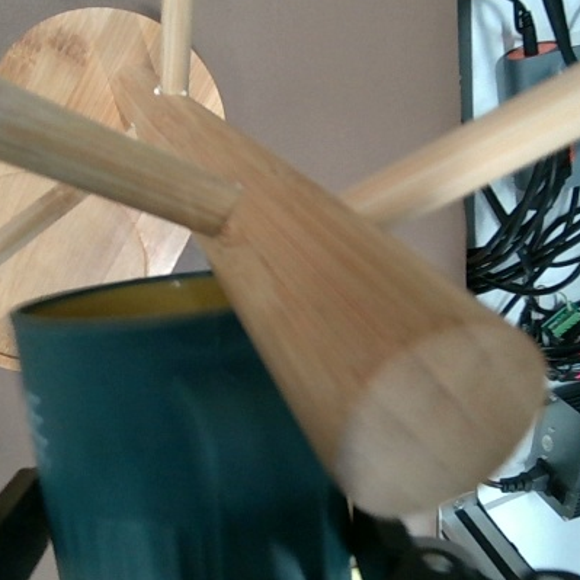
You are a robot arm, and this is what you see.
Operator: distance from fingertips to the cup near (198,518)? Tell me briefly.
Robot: roughly 2.5 inches
